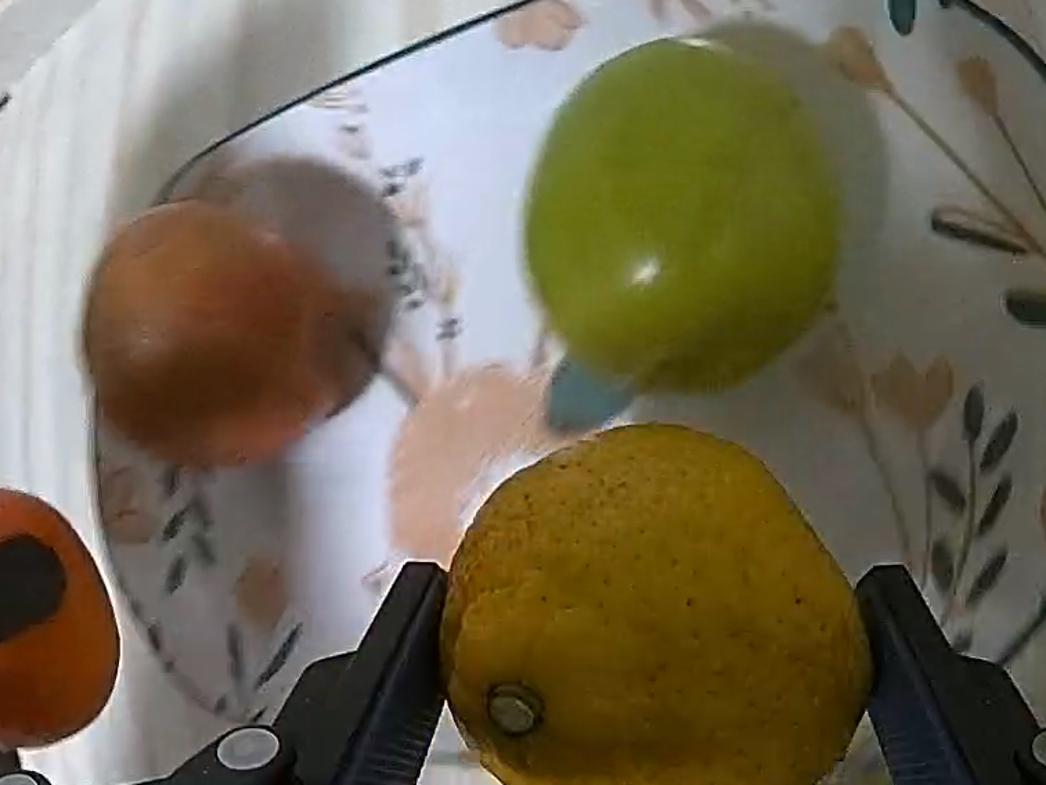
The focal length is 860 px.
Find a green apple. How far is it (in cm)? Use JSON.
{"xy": [684, 205], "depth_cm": 12.4}
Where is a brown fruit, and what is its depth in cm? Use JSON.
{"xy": [208, 330], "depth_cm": 16.6}
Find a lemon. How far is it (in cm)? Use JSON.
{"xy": [653, 636], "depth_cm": 8.7}
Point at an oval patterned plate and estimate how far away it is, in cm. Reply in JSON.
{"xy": [952, 424], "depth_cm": 14.8}
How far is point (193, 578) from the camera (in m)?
0.225
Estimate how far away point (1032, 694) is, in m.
0.145
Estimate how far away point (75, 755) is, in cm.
28.2
